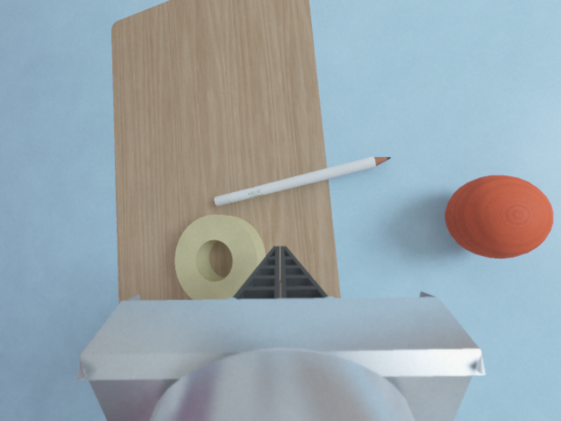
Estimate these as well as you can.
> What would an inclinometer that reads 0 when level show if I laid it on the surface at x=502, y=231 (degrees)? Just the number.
24
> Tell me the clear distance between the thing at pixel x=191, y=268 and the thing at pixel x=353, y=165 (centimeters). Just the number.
0.8
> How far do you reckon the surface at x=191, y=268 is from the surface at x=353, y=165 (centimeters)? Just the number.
14.7
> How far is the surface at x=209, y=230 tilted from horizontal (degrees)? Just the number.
0
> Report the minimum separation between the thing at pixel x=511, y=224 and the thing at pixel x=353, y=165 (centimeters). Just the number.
4.5
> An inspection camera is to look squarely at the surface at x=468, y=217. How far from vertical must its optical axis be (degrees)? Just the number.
50
